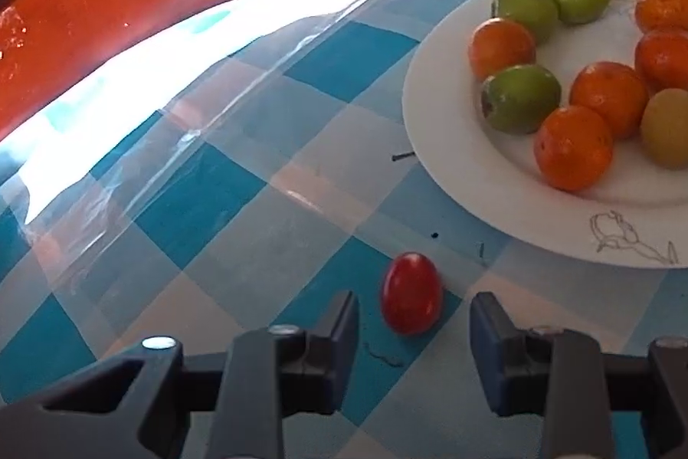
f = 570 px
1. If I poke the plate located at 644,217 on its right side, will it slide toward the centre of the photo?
yes
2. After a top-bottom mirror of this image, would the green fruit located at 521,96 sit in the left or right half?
right
